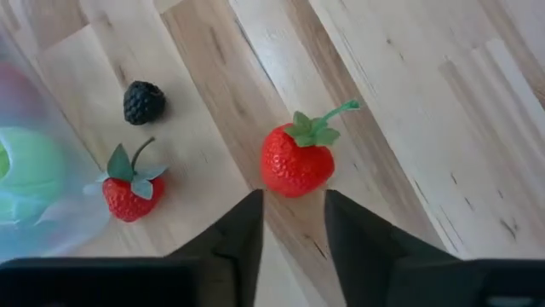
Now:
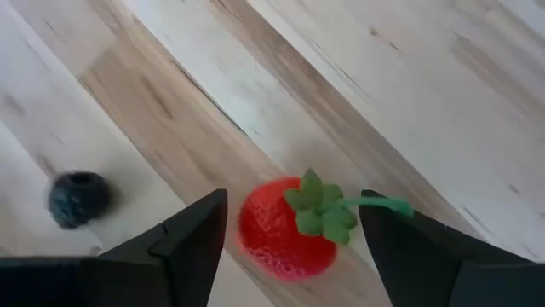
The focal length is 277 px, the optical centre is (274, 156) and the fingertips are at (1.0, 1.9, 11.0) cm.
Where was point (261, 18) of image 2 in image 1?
[310, 7]
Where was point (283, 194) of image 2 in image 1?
[284, 130]
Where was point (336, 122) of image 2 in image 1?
[344, 98]
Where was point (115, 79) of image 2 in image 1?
[189, 23]
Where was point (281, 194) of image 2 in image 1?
[284, 131]
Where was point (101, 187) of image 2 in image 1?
[161, 99]
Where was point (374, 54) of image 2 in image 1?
[385, 58]
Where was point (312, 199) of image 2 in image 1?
[305, 129]
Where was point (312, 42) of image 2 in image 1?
[344, 37]
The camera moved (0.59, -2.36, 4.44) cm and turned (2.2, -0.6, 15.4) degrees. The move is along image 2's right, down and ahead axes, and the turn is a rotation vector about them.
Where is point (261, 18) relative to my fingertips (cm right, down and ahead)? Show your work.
Same point in image 1: (310, 7)
Lens distortion: small
With the camera's turn undone = (310, 7) rotated by (-2.2, 0.6, -15.4) degrees = (273, 16)
Shift in x = 273 − 261 = 12 px
Pixels from centre = 273 − 274 = -1 px
Depth = (focal length × move right − pixels from centre × move ahead) ÷ shift = (277 × 0.59 − (-1) × 4.44) ÷ 12 = (163.43 − (-4.44)) ÷ 12 = 167.87 ÷ 12 = 14.0 cm
Right of the camera = (x − centre x) × depth ÷ focal length = (261 − 274) × 14.0 ÷ 277 = -0.7 cm
Down from the camera = (y − centre y) × depth ÷ focal length = (18 − 156) × 14.0 ÷ 277 = -7.0 cm
Offset = (right, down, depth) − fingertips = (-0.7, -7.0, 14.0) − (1.0, 1.9, 11.0) = (-1.7, -8.9, 3.0) cm
Between the fingers? no
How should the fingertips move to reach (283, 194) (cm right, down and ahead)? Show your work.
Same point in image 1: (284, 130)
Lens distortion: small
With the camera's turn undone = (284, 130) rotated by (-2.2, 0.6, -15.4) degrees = (281, 138)
Shift in y = 138 − 194 = -56 px
Pixels from centre = 138 − 156 = -18 px
Depth = (focal length × move down − pixels from centre × move ahead) ÷ shift = (277 × (-2.36) − (-18) × 4.44) ÷ (-56) = (-653.72 − (-79.92)) ÷ (-56) = -573.8 ÷ (-56) = 10.2 cm
Right of the camera = (x − centre x) × depth ÷ focal length = (283 − 274) × 10.2 ÷ 277 = 0.3 cm
Down from the camera = (y − centre y) × depth ÷ focal length = (194 − 156) × 10.2 ÷ 277 = 1.4 cm
Offset = (right, down, depth) − fingertips = (0.3, 1.4, 10.2) − (1.0, 1.9, 11.0) = (-0.7, -0.5, -0.8) cm
Between the fingers? yes
